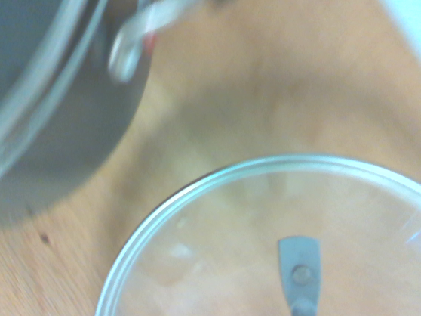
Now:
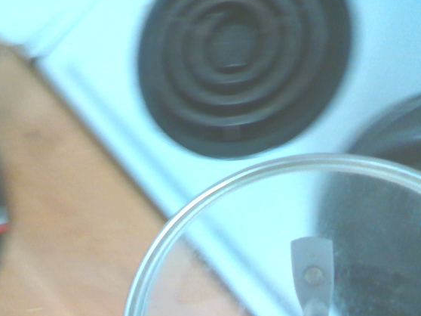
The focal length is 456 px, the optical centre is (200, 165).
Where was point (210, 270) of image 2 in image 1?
out of view
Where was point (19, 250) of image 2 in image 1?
[156, 116]
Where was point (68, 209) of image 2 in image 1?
[262, 58]
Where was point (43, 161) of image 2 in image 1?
out of view
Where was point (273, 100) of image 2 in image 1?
out of view
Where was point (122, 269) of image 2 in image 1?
[355, 184]
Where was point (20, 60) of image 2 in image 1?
out of view
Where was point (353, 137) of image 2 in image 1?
out of view
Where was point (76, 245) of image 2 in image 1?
[270, 126]
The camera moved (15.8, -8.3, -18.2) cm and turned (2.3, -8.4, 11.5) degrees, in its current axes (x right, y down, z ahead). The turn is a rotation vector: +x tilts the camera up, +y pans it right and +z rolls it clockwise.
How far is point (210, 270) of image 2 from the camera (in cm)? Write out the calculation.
In image 1: out of view, so can't triangulate
Depth: about 35.5 cm
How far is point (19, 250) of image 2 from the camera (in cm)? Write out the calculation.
In image 1: (156, 116)
Lens distortion: small
Without the rotation = (156, 116) rotated by (-2.3, 8.4, -11.5) degrees = (216, 138)
Shift in x = 216 - 19 = 197 px
Pixels from centre = 216 - 200 = 16 px
Depth = (focal length * move right - pixels from centre * move ahead) / shift = (456 * 15.8 - 16 * (-18.2)) / 197 = (7204.8 - (-291.2)) / 197 = 7496 / 197 = 38.1 cm
